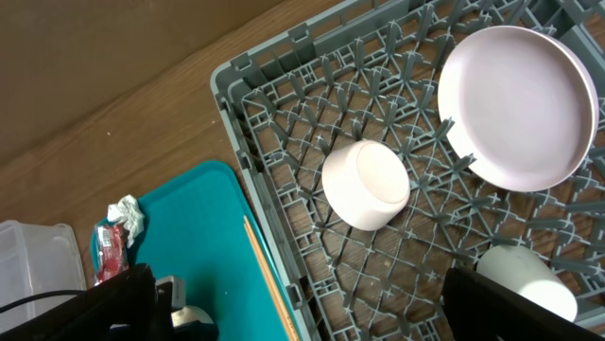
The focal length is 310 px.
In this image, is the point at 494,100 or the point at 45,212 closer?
the point at 494,100

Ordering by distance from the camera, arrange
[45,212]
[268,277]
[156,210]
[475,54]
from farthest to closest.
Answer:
[45,212] > [156,210] > [268,277] > [475,54]

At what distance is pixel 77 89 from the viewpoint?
0.563 metres

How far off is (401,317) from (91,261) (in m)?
0.546

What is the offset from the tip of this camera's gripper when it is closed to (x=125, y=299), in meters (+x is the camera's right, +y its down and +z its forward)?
(-0.045, -0.001, -0.016)

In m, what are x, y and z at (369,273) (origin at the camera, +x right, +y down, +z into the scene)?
(0.101, 0.151, 0.446)

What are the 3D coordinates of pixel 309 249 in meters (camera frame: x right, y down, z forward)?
(0.015, 0.123, 0.470)

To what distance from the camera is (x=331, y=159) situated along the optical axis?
0.396 meters

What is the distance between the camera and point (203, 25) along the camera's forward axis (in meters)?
0.553

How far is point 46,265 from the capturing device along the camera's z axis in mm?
504

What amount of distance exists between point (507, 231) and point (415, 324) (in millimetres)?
177

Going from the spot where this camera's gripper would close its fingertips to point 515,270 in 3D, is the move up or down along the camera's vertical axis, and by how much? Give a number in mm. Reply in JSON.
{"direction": "down", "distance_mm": 78}

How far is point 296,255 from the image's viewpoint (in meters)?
0.446

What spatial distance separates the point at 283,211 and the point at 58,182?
19.19 inches

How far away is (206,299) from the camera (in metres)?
0.498

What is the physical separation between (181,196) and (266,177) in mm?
174

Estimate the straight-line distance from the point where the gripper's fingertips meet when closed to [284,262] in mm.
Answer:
306

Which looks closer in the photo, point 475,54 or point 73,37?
point 475,54

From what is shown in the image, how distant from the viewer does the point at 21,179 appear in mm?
643

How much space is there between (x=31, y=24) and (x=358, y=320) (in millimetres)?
627

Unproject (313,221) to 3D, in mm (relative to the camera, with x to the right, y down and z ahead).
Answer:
(21, 80, 476)

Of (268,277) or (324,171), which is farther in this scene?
(268,277)

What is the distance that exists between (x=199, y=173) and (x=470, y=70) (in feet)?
1.434

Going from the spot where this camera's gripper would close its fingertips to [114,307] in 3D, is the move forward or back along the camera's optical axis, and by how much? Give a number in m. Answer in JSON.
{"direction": "back", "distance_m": 0.020}

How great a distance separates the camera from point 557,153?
30.9 centimetres

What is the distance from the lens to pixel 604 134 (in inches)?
16.18

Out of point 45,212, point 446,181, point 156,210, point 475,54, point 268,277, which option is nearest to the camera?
point 475,54
